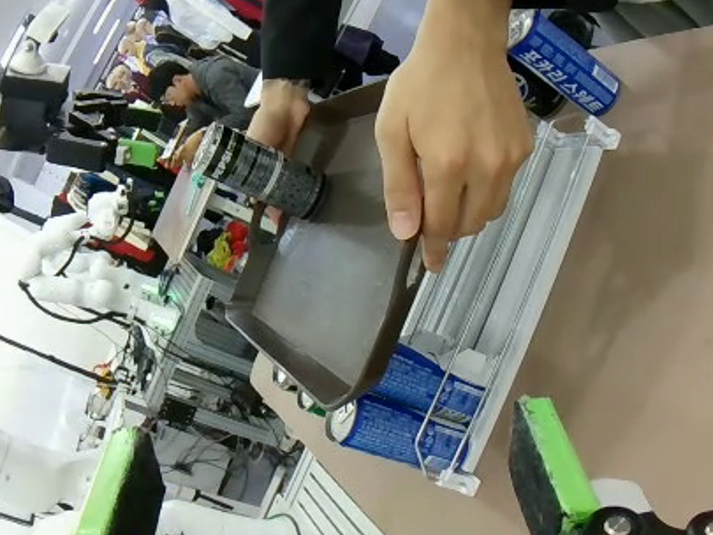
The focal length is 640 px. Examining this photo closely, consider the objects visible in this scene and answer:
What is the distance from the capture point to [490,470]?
1.850 ft

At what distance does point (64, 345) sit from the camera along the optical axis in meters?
3.110

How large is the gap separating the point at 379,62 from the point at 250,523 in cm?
284.9

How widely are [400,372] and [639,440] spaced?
0.211 metres

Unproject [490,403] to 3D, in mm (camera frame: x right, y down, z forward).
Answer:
(126, 129, 591)

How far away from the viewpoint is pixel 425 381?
0.560 meters

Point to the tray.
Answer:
(310, 284)

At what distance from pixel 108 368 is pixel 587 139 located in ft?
8.957

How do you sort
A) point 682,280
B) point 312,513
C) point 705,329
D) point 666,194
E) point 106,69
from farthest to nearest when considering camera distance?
point 106,69
point 312,513
point 666,194
point 682,280
point 705,329

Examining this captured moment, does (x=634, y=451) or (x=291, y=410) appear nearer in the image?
(x=634, y=451)

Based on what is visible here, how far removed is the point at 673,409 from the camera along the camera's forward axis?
1.388 feet

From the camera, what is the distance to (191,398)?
279.0 cm

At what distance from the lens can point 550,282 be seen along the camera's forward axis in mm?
592

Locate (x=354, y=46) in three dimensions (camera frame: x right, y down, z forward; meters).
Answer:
(-0.011, -1.175, 3.288)

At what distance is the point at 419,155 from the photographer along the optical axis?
39.5cm

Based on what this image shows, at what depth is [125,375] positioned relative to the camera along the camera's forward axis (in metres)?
2.817

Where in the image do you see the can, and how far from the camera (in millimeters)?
(259, 175), 651 millimeters

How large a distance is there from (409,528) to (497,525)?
0.422 feet

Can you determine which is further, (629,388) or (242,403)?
(242,403)
